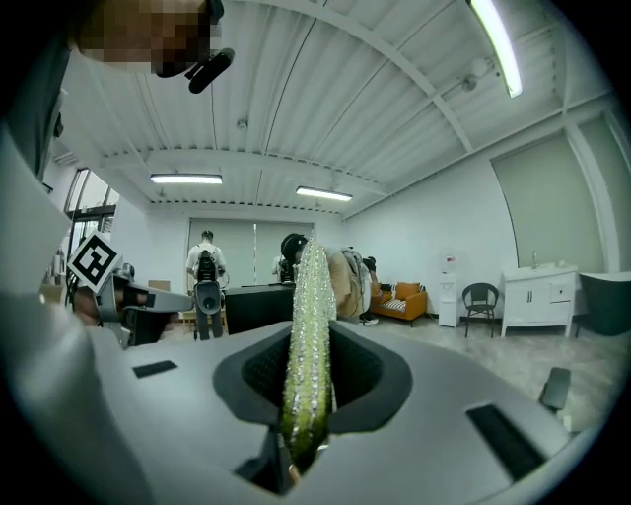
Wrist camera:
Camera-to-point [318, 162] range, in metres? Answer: 2.35 meters
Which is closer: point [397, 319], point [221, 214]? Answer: point [397, 319]
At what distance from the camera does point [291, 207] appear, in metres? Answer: 4.28 meters
